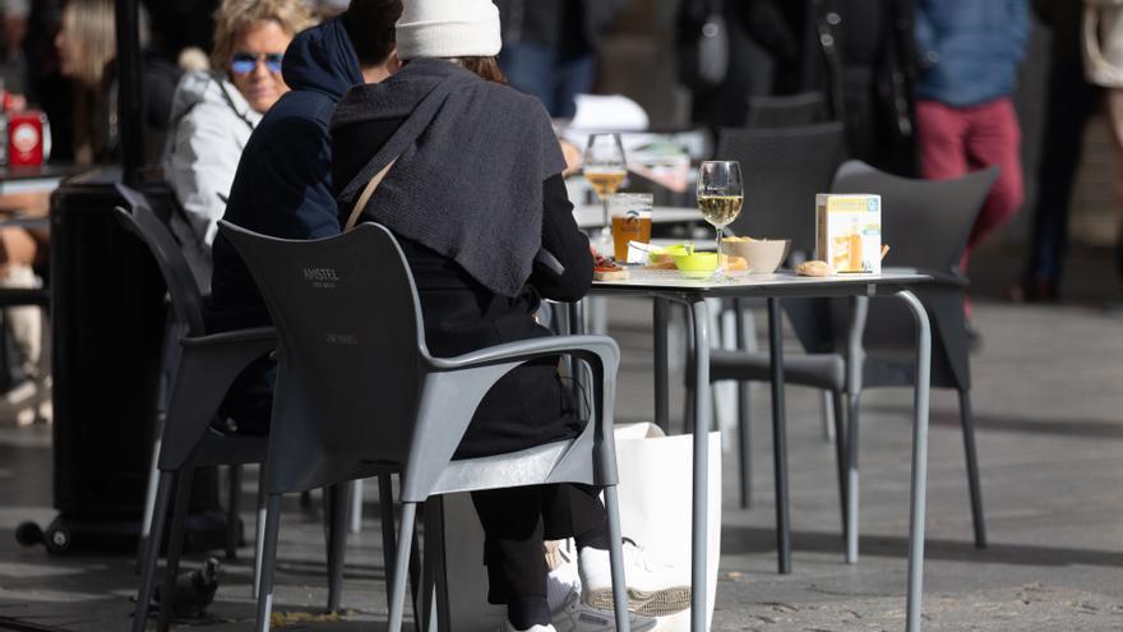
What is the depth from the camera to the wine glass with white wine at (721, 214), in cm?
949.2
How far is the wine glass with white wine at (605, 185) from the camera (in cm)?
1177.3
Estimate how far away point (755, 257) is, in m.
9.320
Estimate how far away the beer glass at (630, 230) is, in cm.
1004.7
